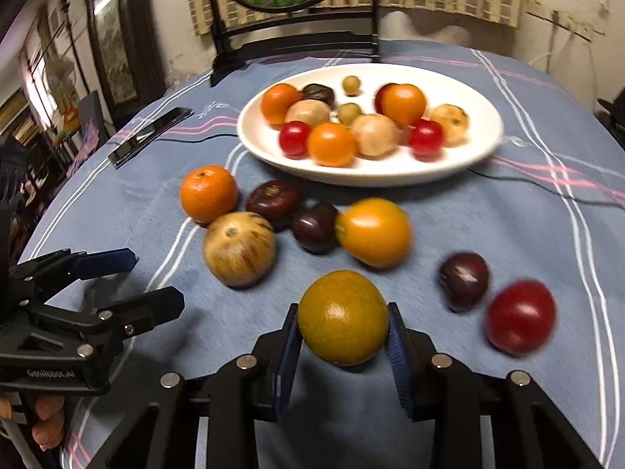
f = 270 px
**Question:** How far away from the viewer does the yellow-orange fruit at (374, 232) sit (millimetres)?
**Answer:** 132 millimetres

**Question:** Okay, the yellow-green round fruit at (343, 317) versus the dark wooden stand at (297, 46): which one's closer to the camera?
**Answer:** The yellow-green round fruit

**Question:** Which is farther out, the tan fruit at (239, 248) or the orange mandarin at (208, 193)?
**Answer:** The orange mandarin

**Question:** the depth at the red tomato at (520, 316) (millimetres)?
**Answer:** 98 millimetres

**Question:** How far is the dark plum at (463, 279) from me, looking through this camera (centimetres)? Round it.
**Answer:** 12 centimetres

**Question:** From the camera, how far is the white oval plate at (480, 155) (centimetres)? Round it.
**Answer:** 16 centimetres

